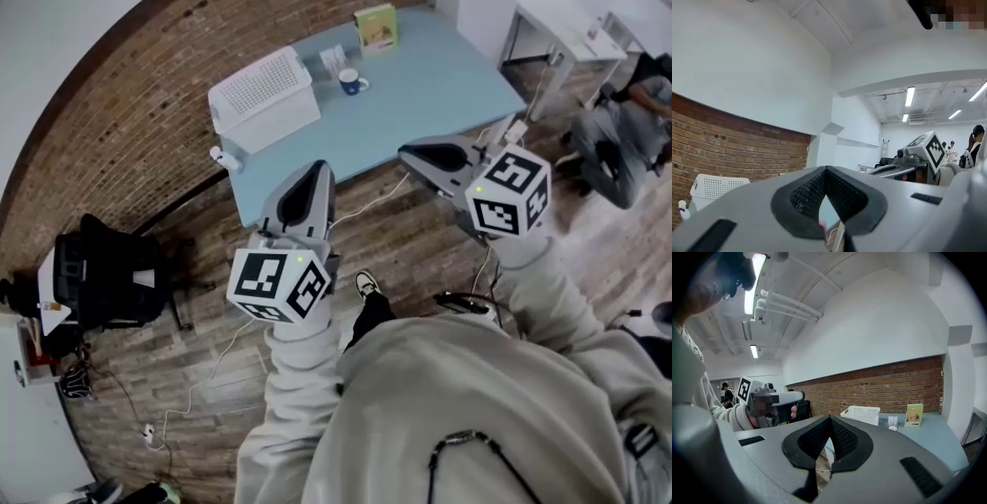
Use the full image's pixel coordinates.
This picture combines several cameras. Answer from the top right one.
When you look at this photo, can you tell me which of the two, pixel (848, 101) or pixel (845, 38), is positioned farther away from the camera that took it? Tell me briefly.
Pixel (848, 101) is the farther one.
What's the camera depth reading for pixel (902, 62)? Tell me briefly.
About 3.0 feet.
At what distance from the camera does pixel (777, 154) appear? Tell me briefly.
About 3.3 feet.
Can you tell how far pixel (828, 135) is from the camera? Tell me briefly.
Somewhere near 4.9 feet.
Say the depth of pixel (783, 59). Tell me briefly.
I'd estimate 3.1 feet.
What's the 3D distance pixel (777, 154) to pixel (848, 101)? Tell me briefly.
~6.3 feet
